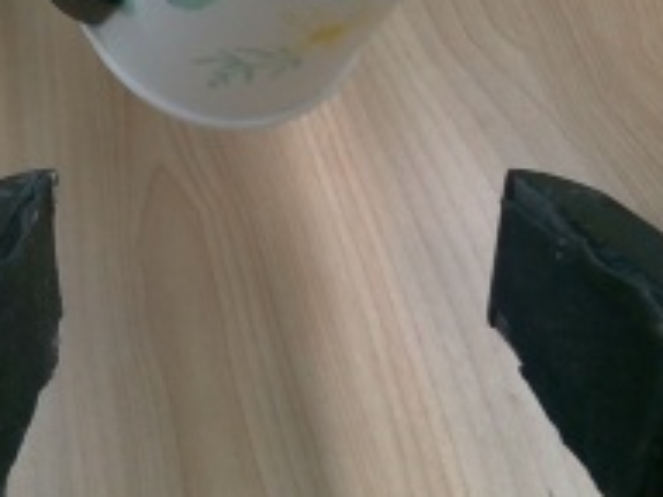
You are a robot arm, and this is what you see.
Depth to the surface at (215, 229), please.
23.8 centimetres.
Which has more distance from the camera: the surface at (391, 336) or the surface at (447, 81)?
The surface at (447, 81).
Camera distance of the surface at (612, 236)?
8.7 centimetres.
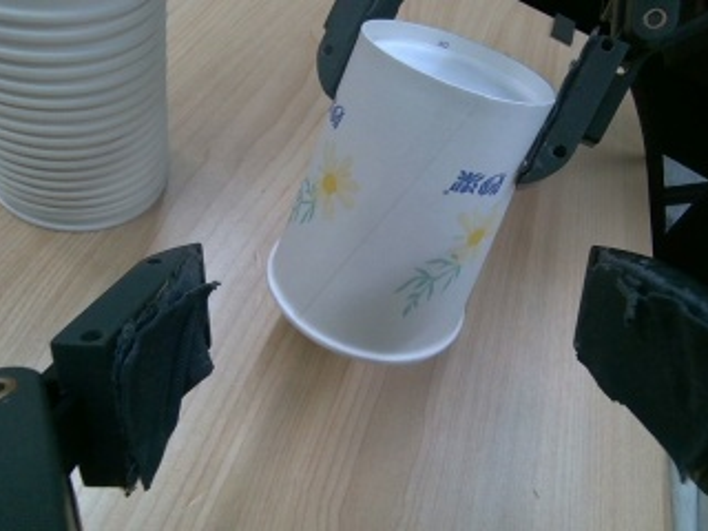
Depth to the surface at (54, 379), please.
6.6 centimetres.
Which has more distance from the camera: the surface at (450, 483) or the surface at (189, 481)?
The surface at (450, 483).
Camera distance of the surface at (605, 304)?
9.4 centimetres.
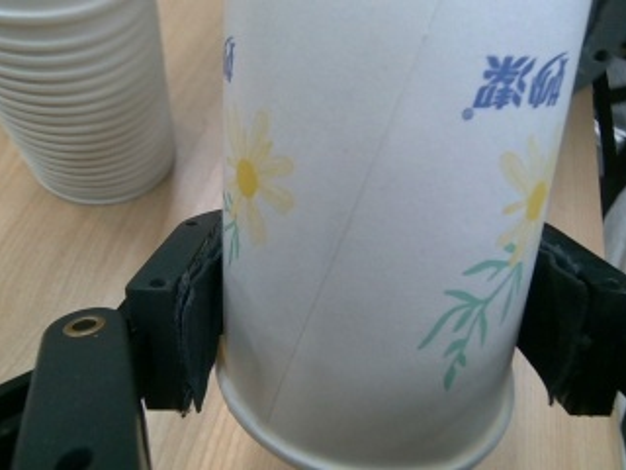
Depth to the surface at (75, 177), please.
19.0 centimetres.
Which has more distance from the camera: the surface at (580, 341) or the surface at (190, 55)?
The surface at (190, 55).
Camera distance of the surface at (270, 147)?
6.4 centimetres.
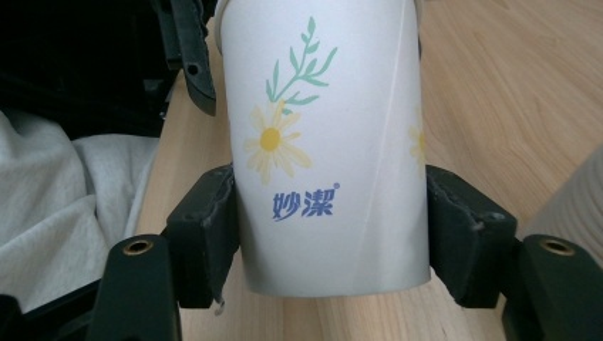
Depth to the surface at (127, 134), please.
33.2 centimetres.
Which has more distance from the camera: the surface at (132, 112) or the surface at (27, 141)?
The surface at (132, 112).
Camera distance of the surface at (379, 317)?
18.2 centimetres.
